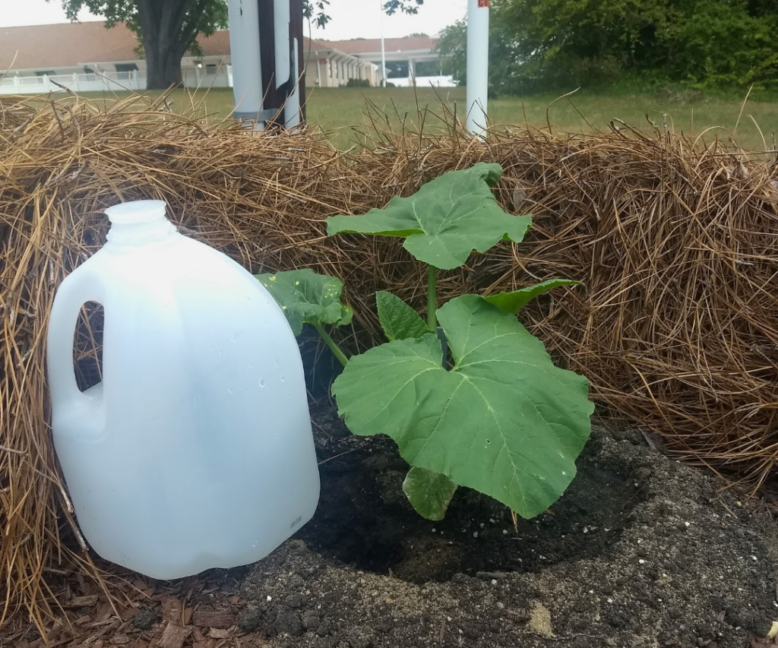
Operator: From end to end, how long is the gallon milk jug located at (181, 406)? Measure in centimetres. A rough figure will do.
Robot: My estimate is 25 centimetres.
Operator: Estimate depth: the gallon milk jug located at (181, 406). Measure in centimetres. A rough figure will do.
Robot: Approximately 48 centimetres.
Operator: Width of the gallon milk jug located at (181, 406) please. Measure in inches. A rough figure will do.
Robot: roughly 7 inches
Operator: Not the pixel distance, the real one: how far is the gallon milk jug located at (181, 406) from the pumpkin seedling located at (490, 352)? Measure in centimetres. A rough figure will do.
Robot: It's about 21 centimetres.
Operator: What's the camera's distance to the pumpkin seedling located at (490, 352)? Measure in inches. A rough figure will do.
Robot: It's about 20 inches away.
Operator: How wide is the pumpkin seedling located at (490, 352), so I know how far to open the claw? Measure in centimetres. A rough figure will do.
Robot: About 23 centimetres.
